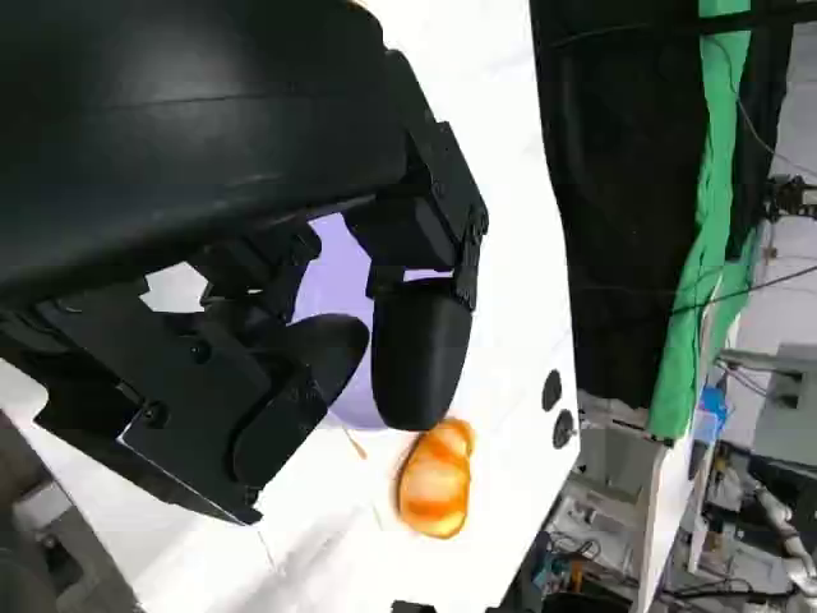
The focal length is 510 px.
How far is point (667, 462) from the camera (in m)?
1.03
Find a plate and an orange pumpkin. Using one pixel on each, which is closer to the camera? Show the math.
Plate: pixel (335, 273), depth: about 33.3 cm
Orange pumpkin: pixel (437, 479), depth: about 40.7 cm
Comparison: 33.3 < 40.7
Closer: plate
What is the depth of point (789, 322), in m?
1.74
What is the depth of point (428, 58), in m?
0.39
